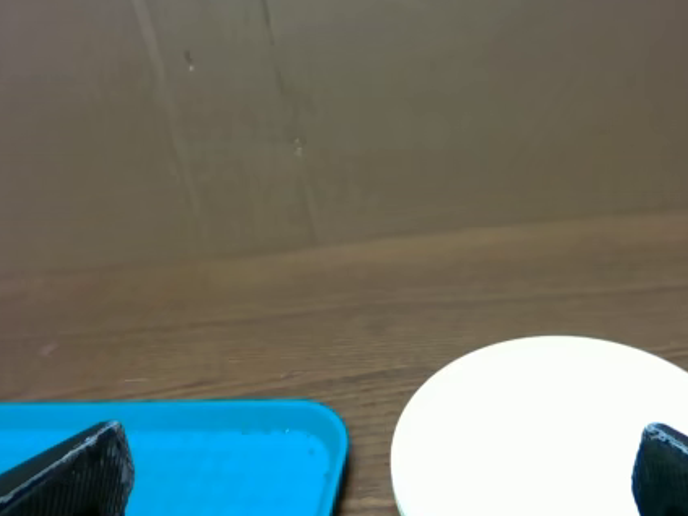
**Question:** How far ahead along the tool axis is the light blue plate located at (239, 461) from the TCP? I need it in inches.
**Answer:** 7.2in

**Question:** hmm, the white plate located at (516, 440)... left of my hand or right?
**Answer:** right

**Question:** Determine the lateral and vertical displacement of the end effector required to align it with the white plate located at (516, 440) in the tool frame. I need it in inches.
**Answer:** right 3.2in / down 6.3in

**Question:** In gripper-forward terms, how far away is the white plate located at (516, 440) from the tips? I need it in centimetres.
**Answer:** 17.1cm

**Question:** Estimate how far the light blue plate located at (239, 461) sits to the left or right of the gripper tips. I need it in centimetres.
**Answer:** left 9.3cm

